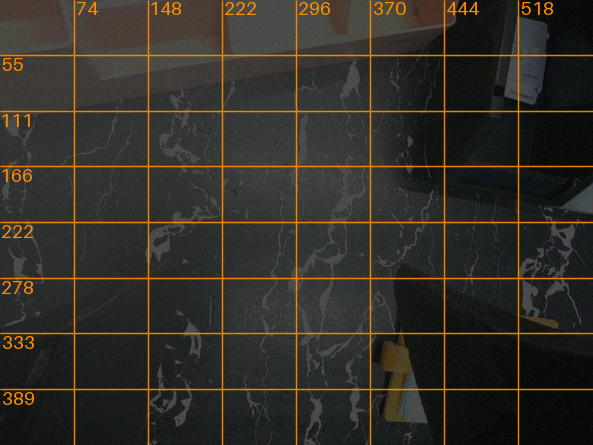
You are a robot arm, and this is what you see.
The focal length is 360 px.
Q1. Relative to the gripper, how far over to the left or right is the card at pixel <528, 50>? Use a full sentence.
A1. Centering the tool tip on the card at pixel <528, 50> calls for a sideways translation of 20.4 cm right.

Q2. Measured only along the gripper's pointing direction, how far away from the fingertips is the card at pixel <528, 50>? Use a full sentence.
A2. The forward offset of the card at pixel <528, 50> from the gripper's fingertips along the gripper's pointing direction is 23.2 cm.

